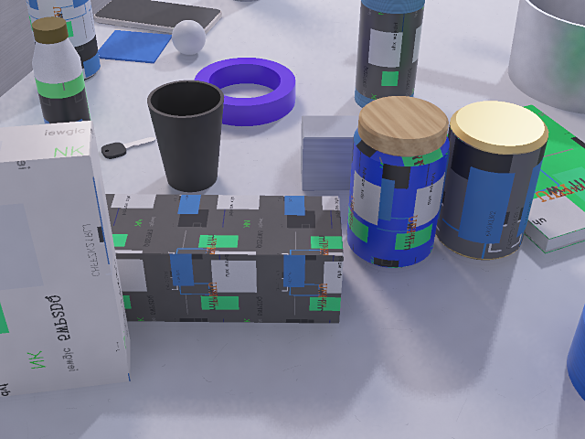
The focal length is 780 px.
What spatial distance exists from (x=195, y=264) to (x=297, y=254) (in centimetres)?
7.1

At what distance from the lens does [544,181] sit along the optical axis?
69.5 centimetres

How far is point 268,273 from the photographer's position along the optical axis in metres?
0.55

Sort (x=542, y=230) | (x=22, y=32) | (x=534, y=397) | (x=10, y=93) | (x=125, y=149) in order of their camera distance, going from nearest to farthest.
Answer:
(x=534, y=397) < (x=542, y=230) < (x=125, y=149) < (x=10, y=93) < (x=22, y=32)

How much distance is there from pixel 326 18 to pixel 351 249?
46.9cm

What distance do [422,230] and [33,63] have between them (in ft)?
1.27

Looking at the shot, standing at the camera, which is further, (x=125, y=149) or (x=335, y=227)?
(x=125, y=149)

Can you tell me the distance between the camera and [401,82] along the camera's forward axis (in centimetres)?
79.8

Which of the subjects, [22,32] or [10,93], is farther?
[22,32]

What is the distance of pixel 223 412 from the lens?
1.679 ft

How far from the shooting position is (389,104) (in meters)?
0.59

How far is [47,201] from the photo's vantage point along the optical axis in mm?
431

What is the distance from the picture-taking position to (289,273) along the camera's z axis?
54.5cm

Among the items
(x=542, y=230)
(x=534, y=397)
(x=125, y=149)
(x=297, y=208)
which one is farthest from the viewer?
(x=125, y=149)

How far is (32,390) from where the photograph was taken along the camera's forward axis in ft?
1.70

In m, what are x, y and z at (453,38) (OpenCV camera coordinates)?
(0.200, -0.223, 0.964)

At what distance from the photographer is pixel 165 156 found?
0.68 metres

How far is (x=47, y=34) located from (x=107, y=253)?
0.32 m

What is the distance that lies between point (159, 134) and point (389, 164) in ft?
0.71

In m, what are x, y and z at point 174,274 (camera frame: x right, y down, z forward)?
(-0.083, 0.039, 0.546)

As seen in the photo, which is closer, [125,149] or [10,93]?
[125,149]

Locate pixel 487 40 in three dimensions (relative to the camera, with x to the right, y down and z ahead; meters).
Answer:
(0.241, -0.220, 0.961)

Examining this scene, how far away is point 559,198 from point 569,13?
1.140 feet
